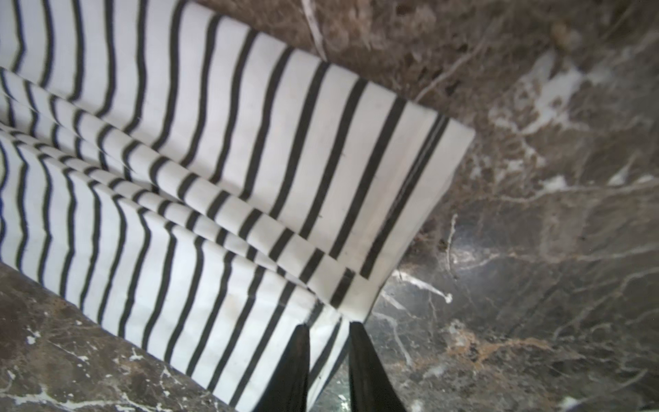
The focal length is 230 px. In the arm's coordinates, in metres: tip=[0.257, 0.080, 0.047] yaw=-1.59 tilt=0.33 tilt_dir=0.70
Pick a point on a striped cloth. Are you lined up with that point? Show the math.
Striped cloth: pixel (223, 183)
Going straight down, the gripper lands at: (338, 294)
Error right in the picture: about -0.063 m
Error up in the picture: about 0.053 m
Picture right, in the arm's axes = (cos(yaw), sin(yaw)) = (cos(-1.59), sin(-1.59)) = (-0.019, -1.000)
Picture up, in the arm's axes = (-sin(yaw), cos(yaw)) = (1.000, -0.019)
Move = error right * picture right + error up * picture up = -0.063 * (-0.019, -1.000) + 0.053 * (1.000, -0.019) = (0.054, 0.062) m
New position = tip + move = (0.257, 0.080) + (0.054, 0.062) = (0.311, 0.142) m
Distance to move = sqrt(0.054^2 + 0.062^2) = 0.082 m
Lined up (within 0.02 m)? 0.082 >= 0.02, so no
